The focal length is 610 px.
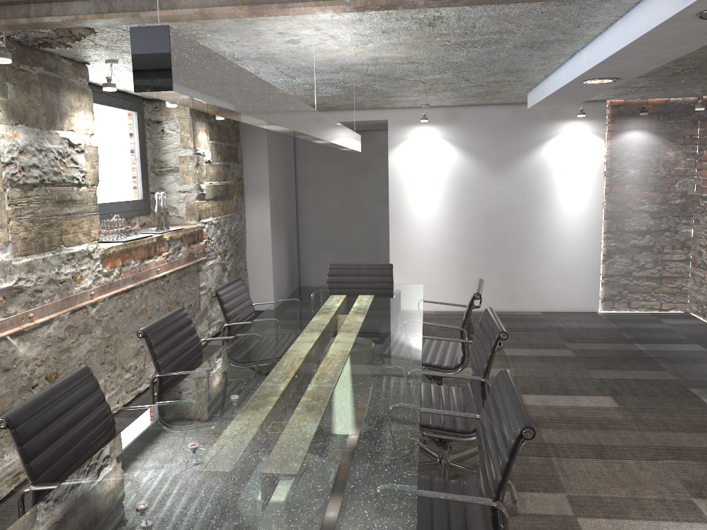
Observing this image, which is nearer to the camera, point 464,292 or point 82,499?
point 82,499

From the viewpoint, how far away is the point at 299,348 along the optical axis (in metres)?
2.74

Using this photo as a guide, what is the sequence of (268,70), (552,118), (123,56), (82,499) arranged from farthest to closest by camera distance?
(552,118) → (268,70) → (123,56) → (82,499)

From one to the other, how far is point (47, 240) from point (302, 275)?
5004 mm

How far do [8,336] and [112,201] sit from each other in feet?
6.34

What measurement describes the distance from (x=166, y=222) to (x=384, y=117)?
266 cm

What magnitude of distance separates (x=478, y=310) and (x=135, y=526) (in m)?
5.49

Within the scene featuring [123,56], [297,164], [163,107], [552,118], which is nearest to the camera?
[123,56]

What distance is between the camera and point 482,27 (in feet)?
9.49

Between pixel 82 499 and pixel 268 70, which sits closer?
pixel 82 499

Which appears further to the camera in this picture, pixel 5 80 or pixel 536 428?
pixel 536 428

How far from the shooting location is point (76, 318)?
343 centimetres

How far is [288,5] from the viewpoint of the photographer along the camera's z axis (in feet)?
7.11

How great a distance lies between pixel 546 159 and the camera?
6230 mm

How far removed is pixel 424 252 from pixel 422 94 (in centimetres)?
180

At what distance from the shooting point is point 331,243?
8.01m

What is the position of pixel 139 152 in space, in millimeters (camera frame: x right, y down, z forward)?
(-1757, -925, 5019)

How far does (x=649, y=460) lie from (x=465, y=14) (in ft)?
7.75

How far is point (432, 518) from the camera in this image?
1.86 meters

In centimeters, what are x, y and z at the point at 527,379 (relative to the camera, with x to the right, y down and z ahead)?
(124, 82, 438)

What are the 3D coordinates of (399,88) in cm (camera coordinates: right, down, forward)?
(37, -141, 491)

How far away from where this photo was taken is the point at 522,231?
6362mm

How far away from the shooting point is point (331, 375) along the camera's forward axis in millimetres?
2358
